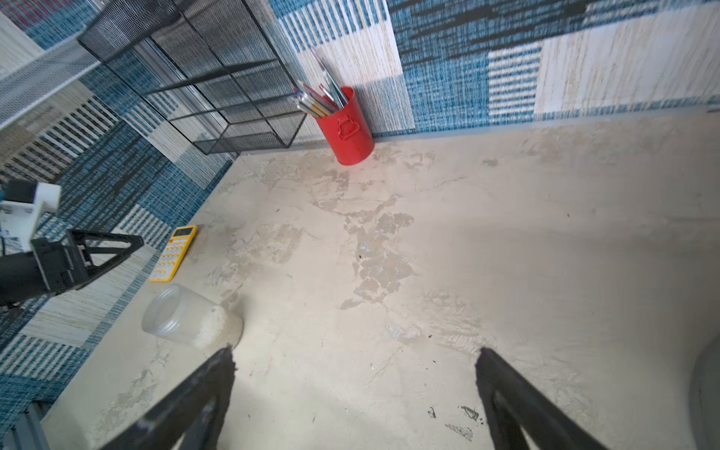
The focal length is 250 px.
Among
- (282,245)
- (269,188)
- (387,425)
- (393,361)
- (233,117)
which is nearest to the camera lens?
(387,425)

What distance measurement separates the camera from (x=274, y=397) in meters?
0.339

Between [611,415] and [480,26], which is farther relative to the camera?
[480,26]

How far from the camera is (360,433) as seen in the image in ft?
0.916

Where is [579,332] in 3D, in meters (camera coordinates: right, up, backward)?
(0.223, -0.102, -0.252)

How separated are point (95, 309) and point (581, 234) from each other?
3.217ft

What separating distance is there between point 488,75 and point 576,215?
24.7 cm

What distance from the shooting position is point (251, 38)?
52.6 cm

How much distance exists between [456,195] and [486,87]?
0.189 meters

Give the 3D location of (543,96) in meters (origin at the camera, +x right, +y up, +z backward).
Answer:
(0.305, 0.191, -0.409)

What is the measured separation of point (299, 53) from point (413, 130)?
0.912 ft

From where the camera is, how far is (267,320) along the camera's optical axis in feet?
1.359

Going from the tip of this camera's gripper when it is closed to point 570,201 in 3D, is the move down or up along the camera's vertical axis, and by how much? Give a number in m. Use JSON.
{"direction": "up", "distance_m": 0.076}

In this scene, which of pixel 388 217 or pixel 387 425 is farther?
pixel 388 217

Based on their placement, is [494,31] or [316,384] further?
[494,31]

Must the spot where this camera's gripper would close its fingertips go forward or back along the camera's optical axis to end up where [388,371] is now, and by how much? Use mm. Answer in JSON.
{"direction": "forward", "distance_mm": 207}

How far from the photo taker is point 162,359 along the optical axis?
462mm

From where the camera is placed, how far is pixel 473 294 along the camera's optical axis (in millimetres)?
310

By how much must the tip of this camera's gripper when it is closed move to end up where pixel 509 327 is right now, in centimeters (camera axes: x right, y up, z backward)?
(16.8, -5.7, -18.3)

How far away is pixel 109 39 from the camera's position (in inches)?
18.69

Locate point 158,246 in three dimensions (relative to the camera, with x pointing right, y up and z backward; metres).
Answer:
(-0.565, -0.063, -0.721)

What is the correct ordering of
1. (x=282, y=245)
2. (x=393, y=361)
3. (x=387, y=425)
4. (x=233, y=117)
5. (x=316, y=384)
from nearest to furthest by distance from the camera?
(x=387, y=425), (x=393, y=361), (x=316, y=384), (x=282, y=245), (x=233, y=117)

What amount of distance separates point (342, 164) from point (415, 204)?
0.213 metres

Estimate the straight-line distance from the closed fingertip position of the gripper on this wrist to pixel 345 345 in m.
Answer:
0.266

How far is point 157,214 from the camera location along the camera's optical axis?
0.713m

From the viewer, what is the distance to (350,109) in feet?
1.540

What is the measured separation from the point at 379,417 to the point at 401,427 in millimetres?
25
